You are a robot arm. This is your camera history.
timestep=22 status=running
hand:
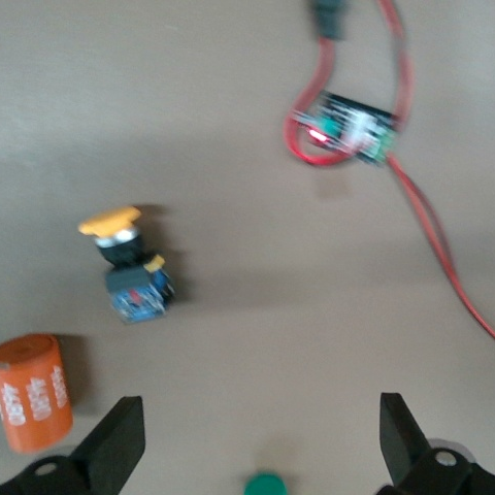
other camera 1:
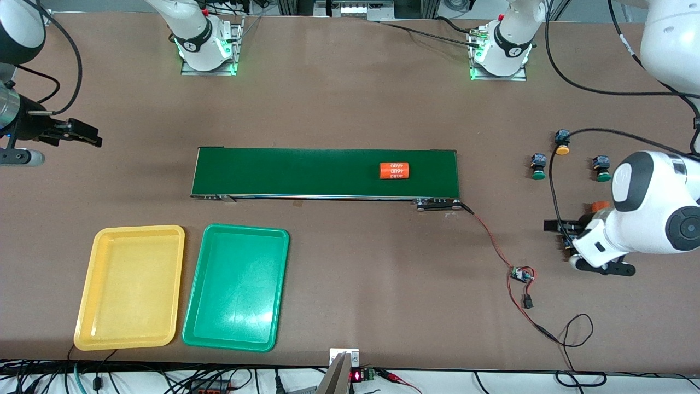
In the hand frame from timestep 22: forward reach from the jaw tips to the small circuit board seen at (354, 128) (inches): 4.3
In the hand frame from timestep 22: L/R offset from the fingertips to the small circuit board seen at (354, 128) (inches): right: 2.0
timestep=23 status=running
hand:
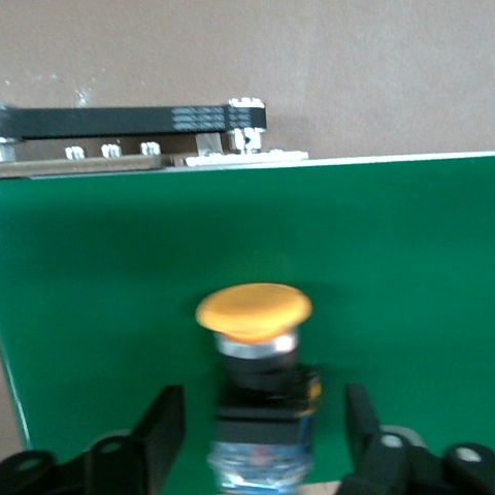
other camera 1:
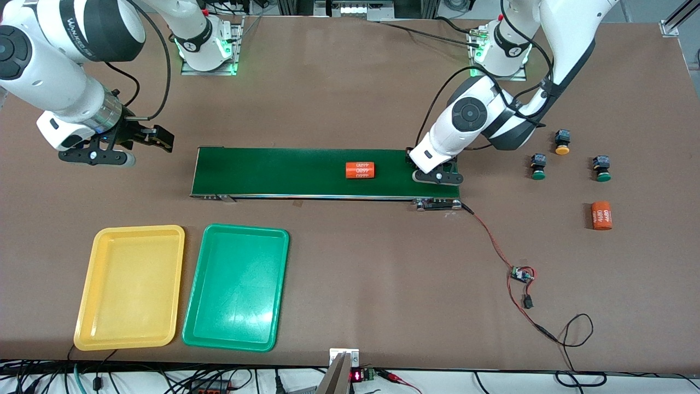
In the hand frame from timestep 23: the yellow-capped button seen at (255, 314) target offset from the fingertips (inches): left: 0.1, then up: 1.6, then back: 0.5
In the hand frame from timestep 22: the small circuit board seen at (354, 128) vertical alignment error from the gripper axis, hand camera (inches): up: 5.3
